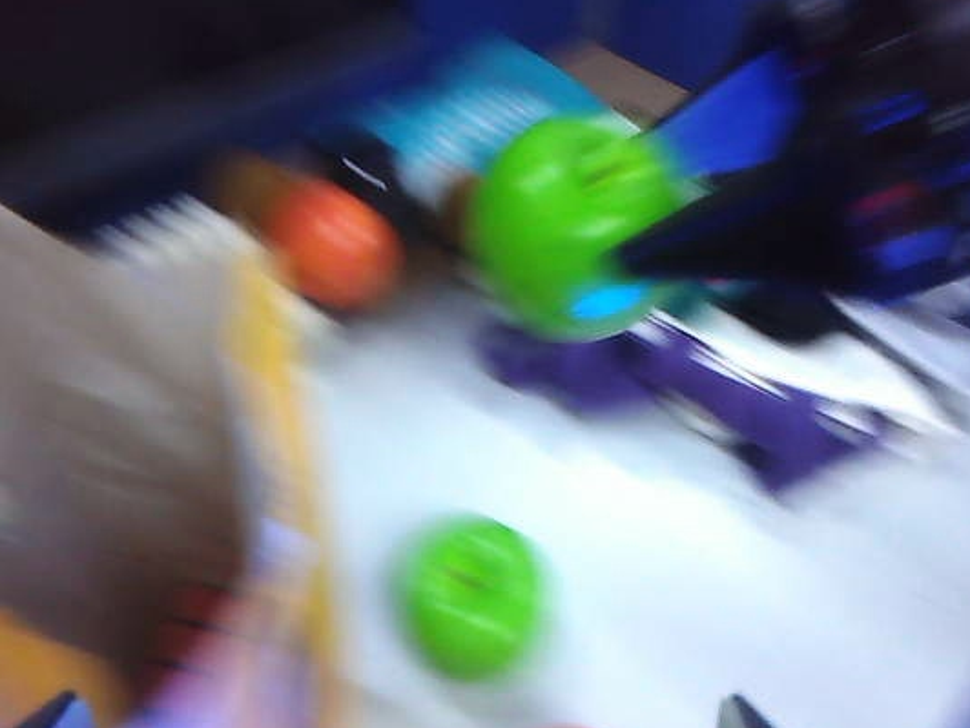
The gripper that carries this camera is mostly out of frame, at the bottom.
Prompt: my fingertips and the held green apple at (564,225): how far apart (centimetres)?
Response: 20.3 centimeters

